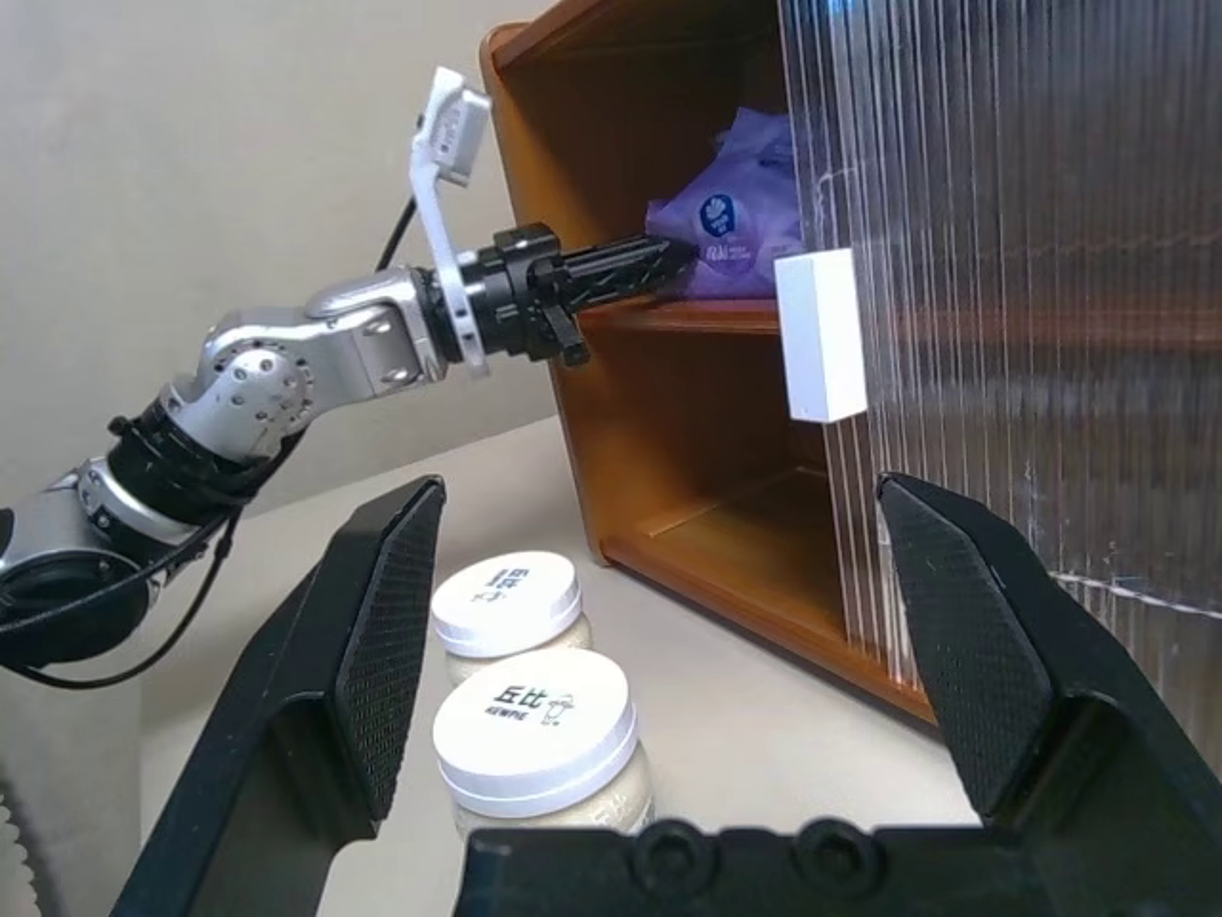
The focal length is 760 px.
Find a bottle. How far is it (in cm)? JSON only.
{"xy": [537, 744], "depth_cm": 19.5}
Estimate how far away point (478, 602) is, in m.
0.273
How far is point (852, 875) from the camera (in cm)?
6.0
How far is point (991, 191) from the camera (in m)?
0.201
